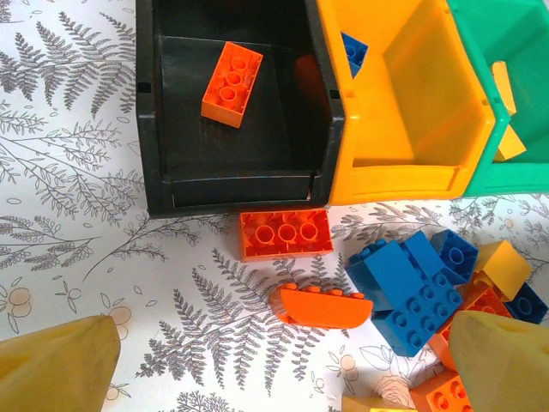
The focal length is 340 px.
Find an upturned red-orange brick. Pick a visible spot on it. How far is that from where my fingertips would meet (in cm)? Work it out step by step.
Where the fingertips would meet: pixel (283, 328), depth ~ 9.4 cm
Upturned red-orange brick: pixel (286, 233), depth ~ 23.6 cm
Forward = object depth - fingertip depth = 23.6 - 9.4 = 14.2 cm
Right of the fingertips ~ 0.5 cm
Down from the fingertips ~ -1.5 cm
Straight-line distance = sqrt(forward**2 + right**2 + down**2) = sqrt(14.2**2 + 0.5**2 + (-1.5)**2) = 14.3 cm
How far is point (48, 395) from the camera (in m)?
0.07
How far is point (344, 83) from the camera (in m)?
0.21
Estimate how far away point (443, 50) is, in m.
0.27
